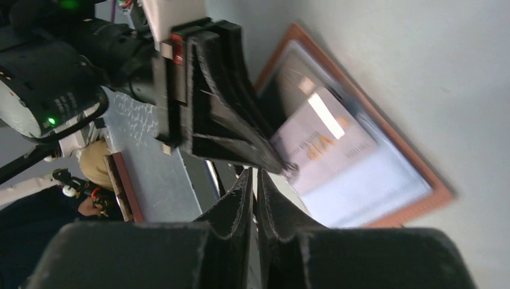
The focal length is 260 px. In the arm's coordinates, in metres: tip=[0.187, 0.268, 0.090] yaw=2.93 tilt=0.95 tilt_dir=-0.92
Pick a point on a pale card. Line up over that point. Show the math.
Pale card: at (328, 141)
Where the gripper would land: (322, 146)
Gap right in the image ≈ 0.005 m
Gap up in the image ≈ 0.004 m
Image right, in the arm's axes = (cos(yaw), sin(yaw)) = (cos(2.93), sin(2.93)) = (-0.978, 0.210)
Image up, in the arm's axes = (-sin(yaw), cos(yaw)) = (-0.210, -0.978)
Move = gap right × image right + gap up × image up = 0.005 × (-0.978, 0.210) + 0.004 × (-0.210, -0.978) = (-0.006, -0.003) m
Goal = tip + move = (0.187, 0.268) + (-0.006, -0.003) = (0.181, 0.265) m
Length of the move = √((-0.006)² + (-0.003)²) = 0.007 m
Lined up before the move (within 0.02 m)? 0.007 < 0.02, so yes
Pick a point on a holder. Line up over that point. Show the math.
Holder: at (442, 192)
Where the gripper would land: (322, 146)
Gap right in the image ≈ 0.078 m
Gap up in the image ≈ -0.012 m
Image right, in the arm's axes = (cos(yaw), sin(yaw)) = (cos(2.93), sin(2.93)) = (-0.978, 0.210)
Image up, in the arm's axes = (-sin(yaw), cos(yaw)) = (-0.210, -0.978)
Move = gap right × image right + gap up × image up = 0.078 × (-0.978, 0.210) + (-0.012) × (-0.210, -0.978) = (-0.074, 0.028) m
Goal = tip + move = (0.187, 0.268) + (-0.074, 0.028) = (0.113, 0.296) m
Length of the move = √((-0.074)² + 0.028²) = 0.079 m
Lined up before the move (within 0.02 m)? 0.079 ≥ 0.02, so no
